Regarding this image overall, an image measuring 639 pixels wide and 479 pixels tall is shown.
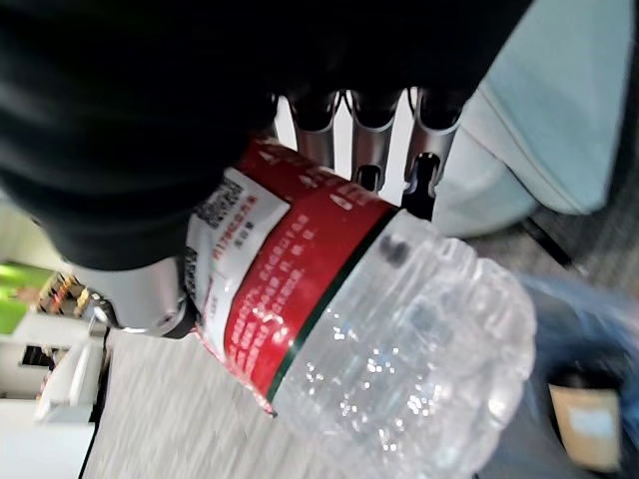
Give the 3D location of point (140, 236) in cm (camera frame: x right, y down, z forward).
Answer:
(-3.4, -0.4, 6.4)

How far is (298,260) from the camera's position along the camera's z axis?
0.072 m

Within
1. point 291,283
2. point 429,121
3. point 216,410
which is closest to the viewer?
point 291,283

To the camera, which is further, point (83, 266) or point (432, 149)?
point (432, 149)

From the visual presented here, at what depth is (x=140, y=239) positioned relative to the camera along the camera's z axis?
0.064 metres

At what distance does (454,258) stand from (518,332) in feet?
0.089

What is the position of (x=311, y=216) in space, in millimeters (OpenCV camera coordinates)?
(1, -9, 76)

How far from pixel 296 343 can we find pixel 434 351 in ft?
0.106

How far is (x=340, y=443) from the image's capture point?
0.238 feet

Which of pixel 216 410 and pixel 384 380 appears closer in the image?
pixel 384 380

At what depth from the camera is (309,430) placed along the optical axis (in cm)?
7.7

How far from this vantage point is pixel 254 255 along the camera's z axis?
2.97 inches

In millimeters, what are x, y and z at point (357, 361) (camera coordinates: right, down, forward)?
(11, 24, 69)

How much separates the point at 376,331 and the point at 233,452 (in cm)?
118.9

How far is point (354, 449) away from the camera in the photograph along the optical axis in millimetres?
72

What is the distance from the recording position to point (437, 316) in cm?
7.4

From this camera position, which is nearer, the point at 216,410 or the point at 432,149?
the point at 432,149

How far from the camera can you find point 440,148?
11.0 centimetres

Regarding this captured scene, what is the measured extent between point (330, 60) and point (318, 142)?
5.9 centimetres

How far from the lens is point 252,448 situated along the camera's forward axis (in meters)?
0.980

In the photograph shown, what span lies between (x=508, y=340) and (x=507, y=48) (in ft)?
0.761

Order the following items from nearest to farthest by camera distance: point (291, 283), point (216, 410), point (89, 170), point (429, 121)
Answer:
point (89, 170) → point (291, 283) → point (429, 121) → point (216, 410)
